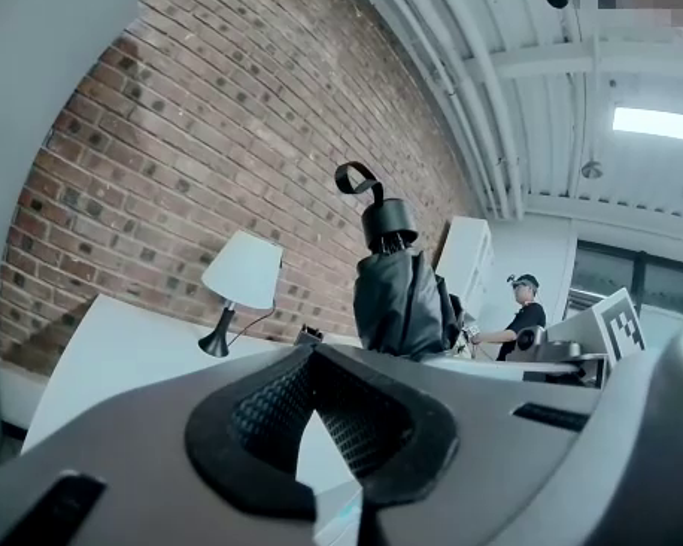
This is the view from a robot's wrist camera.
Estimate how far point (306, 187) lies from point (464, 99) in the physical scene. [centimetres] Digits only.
143.2
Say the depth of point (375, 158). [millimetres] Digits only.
1052
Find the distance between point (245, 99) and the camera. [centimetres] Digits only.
56.3
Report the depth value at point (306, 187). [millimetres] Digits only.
831
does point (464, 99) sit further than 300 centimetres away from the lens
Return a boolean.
false
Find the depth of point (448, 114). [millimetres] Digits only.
1478
